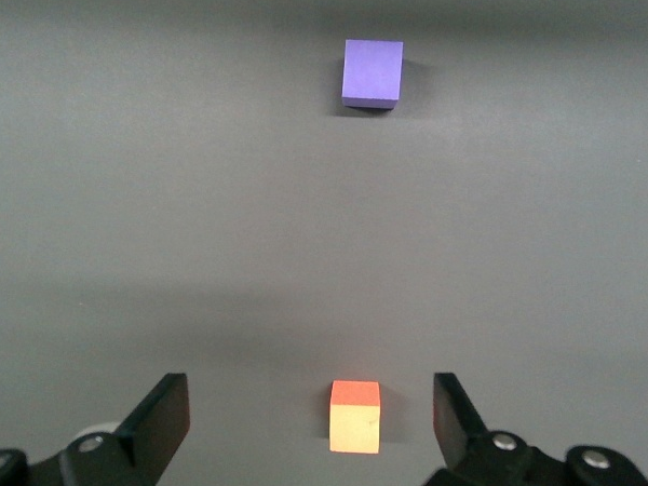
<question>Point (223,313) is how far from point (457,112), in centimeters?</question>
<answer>About 39.2 cm.</answer>
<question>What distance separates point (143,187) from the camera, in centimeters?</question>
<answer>The camera is 54.3 cm from point (143,187).</answer>
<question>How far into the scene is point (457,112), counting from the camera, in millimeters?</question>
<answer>It's 496 mm away.</answer>
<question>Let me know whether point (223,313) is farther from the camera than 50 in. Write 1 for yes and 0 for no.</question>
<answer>0</answer>
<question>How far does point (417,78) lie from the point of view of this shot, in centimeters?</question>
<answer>49.5 cm or so.</answer>
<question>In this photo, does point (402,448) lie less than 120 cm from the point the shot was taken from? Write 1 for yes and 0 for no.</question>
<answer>1</answer>
